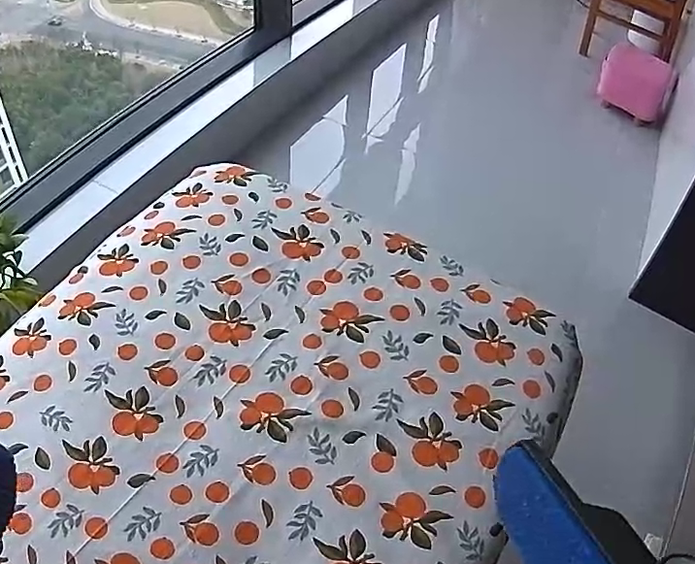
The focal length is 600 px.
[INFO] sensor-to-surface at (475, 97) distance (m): 2.15
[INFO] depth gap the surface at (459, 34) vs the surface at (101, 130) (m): 1.03
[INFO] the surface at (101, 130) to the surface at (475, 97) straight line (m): 1.36
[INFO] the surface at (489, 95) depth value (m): 2.16
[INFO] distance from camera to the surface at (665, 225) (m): 1.44
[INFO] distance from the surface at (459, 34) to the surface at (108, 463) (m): 2.49
